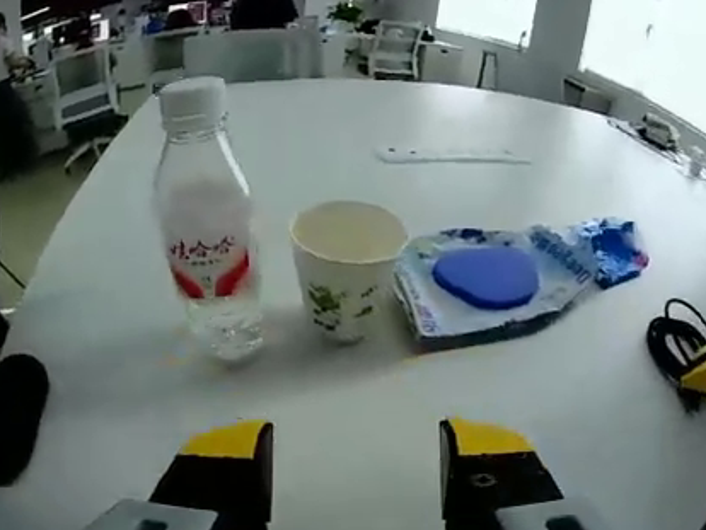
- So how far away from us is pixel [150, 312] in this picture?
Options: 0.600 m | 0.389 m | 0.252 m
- 0.252 m
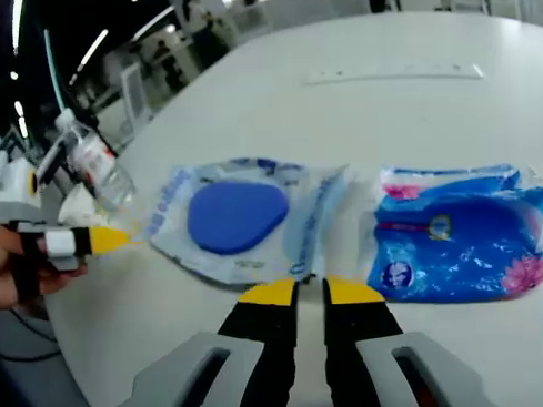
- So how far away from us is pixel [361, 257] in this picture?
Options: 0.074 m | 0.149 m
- 0.149 m
